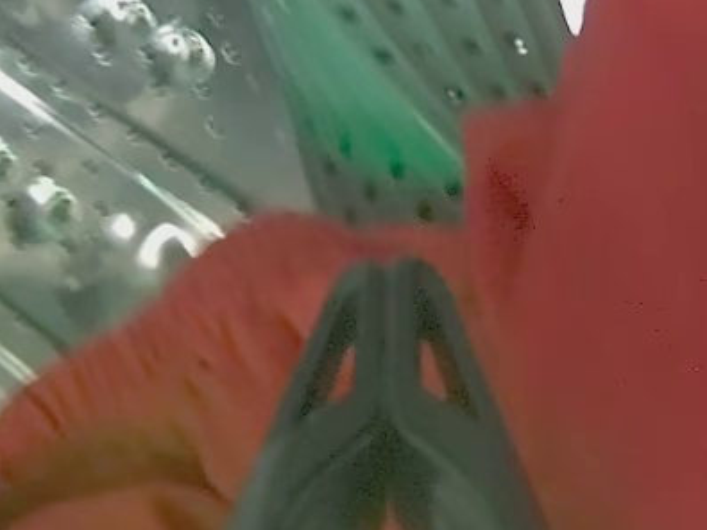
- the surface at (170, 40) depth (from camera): 212 mm.
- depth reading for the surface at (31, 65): 209 mm.
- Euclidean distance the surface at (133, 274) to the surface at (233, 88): 50 mm.
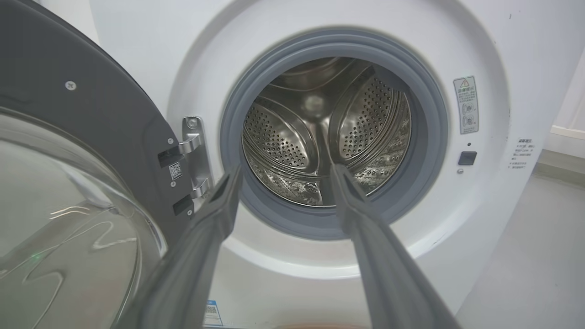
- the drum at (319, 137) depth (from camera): 755 mm.
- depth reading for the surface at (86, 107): 199 mm.
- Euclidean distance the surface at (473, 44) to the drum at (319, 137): 510 mm.
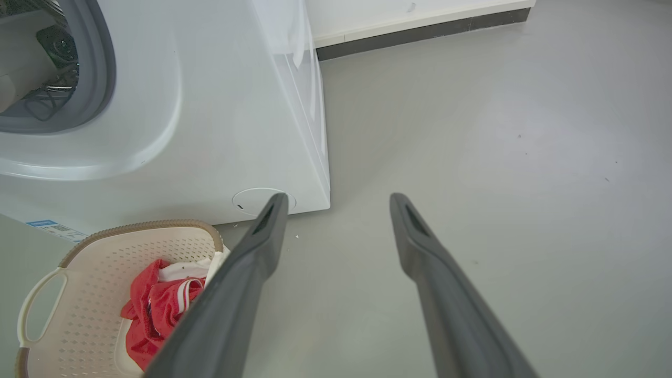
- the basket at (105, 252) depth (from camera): 456 mm.
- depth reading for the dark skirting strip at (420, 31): 822 mm.
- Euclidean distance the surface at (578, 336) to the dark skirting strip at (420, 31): 860 mm.
